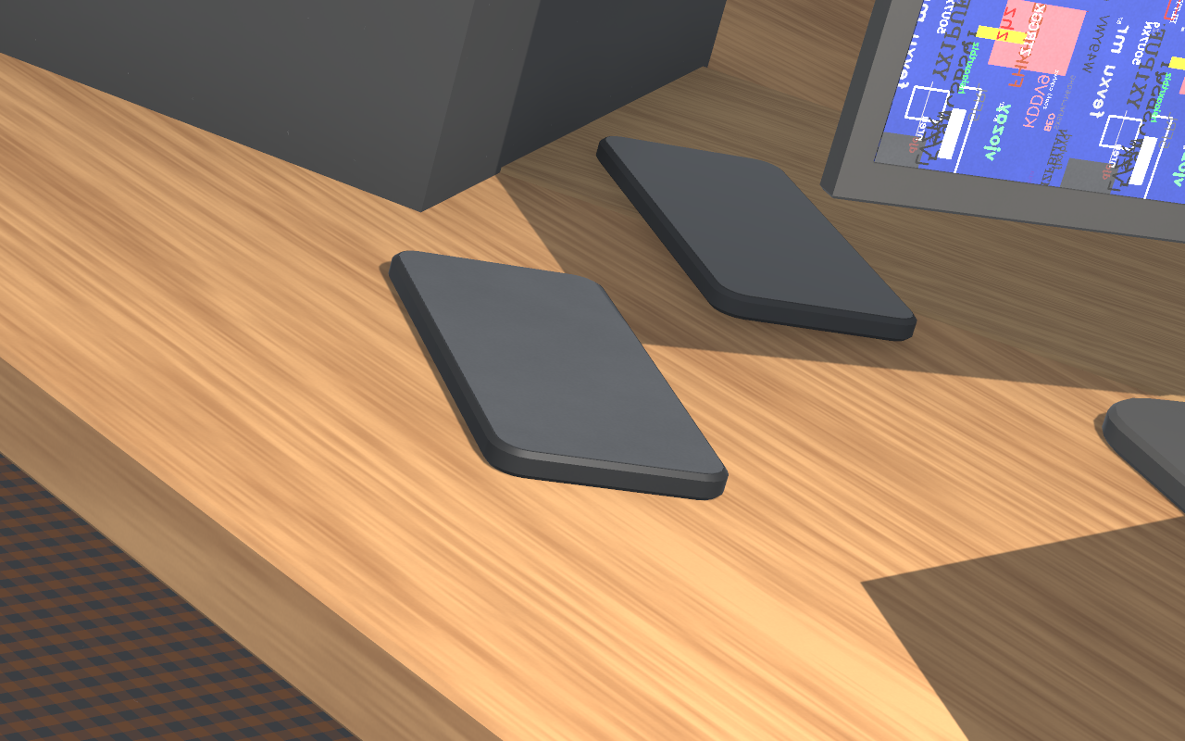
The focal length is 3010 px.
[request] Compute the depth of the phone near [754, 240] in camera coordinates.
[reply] Somewhere near 102.4 cm.
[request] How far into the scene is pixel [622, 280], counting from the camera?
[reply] The camera is 98.1 cm from pixel [622, 280].
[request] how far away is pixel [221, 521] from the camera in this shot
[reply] Around 73.9 cm.
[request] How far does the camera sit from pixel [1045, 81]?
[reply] Depth: 80.3 cm.
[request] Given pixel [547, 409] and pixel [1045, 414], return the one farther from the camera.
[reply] Pixel [1045, 414] is the more distant one.
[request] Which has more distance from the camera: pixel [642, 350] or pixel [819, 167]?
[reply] Probably pixel [819, 167].
